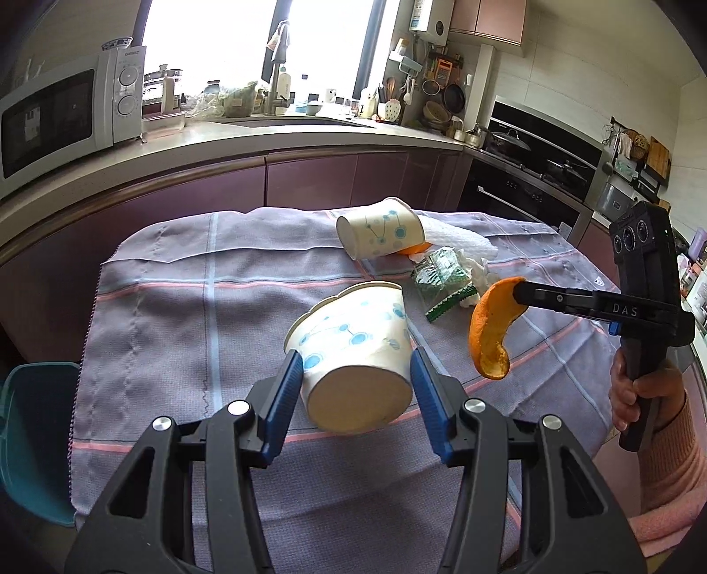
Could you figure out which of point (399, 205) and point (389, 308) is farther away?
Point (399, 205)
Tell me how far into the scene point (406, 134) sits, measured from the camera.
Approximately 1022 mm
For this photo, is point (495, 114) or point (577, 251) closer to the camera?
Point (577, 251)
Depth estimate for point (256, 448), please.
Approximately 63 mm
I want to know how far point (393, 92) is from the camera.
Approximately 1400 mm
Measure how far point (406, 134) and point (577, 251) are from each other.
Approximately 822 mm
Between point (256, 448) and point (393, 92), how far is it?
Approximately 1868 mm
